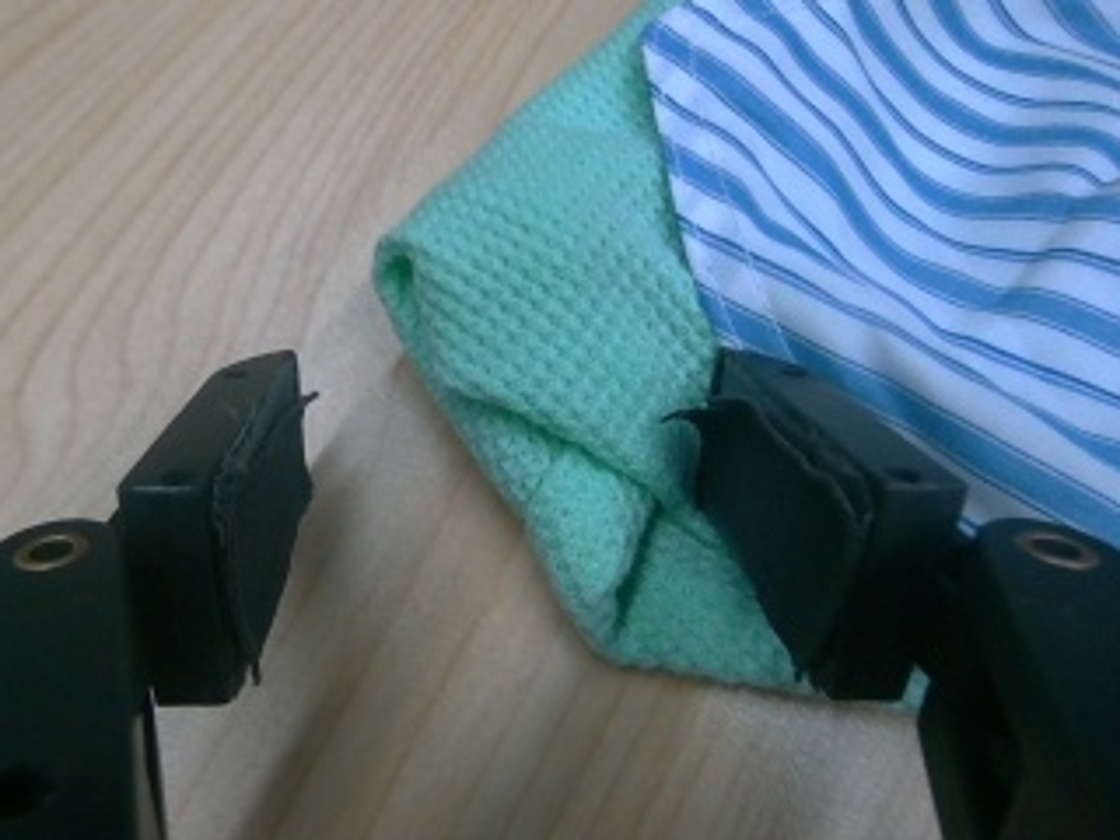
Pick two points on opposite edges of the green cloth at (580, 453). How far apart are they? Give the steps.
Physical size: about 7.3 cm
Edges: (518, 113), (618, 661)
Apparent size = sqrt((618 - 518)^2 + (661 - 113)^2) = 557 px
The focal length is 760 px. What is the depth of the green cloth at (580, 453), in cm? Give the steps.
Depth = focal length * physical size / apparent size = 760 * 7.3 / 557 = 10.0 cm
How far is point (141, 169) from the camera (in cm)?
13.0
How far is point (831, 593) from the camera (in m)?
0.068
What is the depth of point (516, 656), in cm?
10.0
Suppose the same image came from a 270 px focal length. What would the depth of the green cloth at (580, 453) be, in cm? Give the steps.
Depth = focal length * physical size / apparent size = 270 * 7.3 / 557 = 3.5 cm
